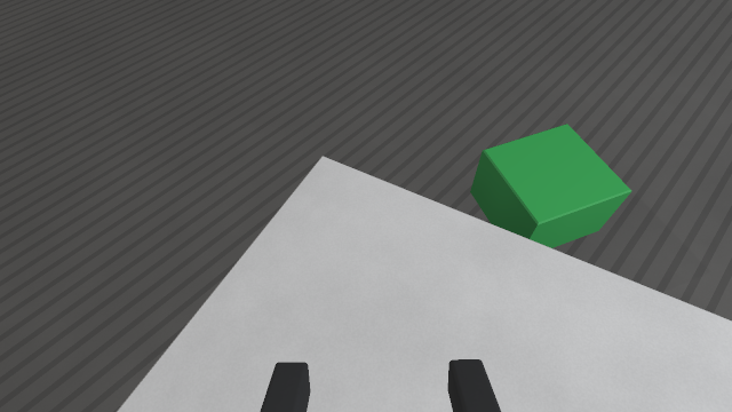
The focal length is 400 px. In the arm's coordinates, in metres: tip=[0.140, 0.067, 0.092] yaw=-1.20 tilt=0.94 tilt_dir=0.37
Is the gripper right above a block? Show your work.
Block: pixel (547, 187)
Spot straight below the gripper: (379, 394)
Offset right in the image ≈ 0.086 m
Offset up in the image ≈ 0.097 m
Image right, in the arm's axes = (cos(yaw), sin(yaw)) = (cos(-1.20), sin(-1.20)) = (0.362, -0.932)
Image up, in the arm's axes = (-sin(yaw), cos(yaw)) = (0.932, 0.362)
Move = offset right × image right + offset up × image up = 0.086 × (0.362, -0.932) + 0.097 × (0.932, 0.362) = (0.122, -0.045) m
Target = tip + move = (0.140, 0.067) + (0.122, -0.045) = (0.262, 0.022) m
Length of the move = √(0.122² + (-0.045)²) = 0.130 m
Lined up (within 0.02 m)? 0.130 ≥ 0.02, so no
